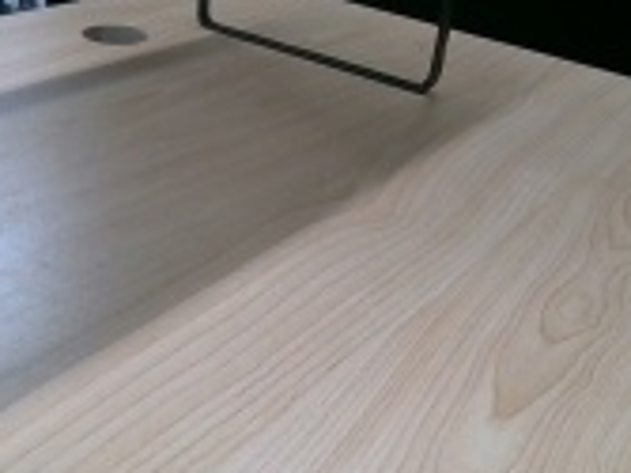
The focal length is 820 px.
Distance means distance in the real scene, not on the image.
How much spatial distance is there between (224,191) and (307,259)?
88mm

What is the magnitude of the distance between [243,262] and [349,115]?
0.827 feet

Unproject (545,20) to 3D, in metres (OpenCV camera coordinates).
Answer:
(0.310, -0.294, 1.176)

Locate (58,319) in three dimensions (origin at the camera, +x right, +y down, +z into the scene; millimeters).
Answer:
(-116, 38, 360)

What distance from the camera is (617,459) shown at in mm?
338

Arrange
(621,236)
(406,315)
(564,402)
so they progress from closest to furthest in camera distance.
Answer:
(564,402)
(406,315)
(621,236)

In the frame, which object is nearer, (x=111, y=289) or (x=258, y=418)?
(x=258, y=418)

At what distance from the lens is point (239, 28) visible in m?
0.83

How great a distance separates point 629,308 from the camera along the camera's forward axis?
44.6cm

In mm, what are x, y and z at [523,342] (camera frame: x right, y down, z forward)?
(97, 50, 402)

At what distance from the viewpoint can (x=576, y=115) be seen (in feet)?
2.36

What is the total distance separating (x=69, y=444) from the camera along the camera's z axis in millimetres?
295

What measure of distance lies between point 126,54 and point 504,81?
34.5 cm

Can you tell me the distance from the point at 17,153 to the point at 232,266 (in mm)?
182

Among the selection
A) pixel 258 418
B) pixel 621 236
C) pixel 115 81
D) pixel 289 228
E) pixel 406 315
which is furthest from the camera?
pixel 115 81

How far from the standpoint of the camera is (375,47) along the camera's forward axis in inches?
32.80

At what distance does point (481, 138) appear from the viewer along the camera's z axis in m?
0.64

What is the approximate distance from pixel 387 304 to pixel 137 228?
0.463 feet

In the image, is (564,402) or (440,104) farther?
(440,104)

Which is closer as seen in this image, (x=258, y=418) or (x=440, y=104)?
(x=258, y=418)

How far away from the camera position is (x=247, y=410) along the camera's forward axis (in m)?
0.33

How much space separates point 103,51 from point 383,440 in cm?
50.3

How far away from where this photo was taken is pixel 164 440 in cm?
30.5
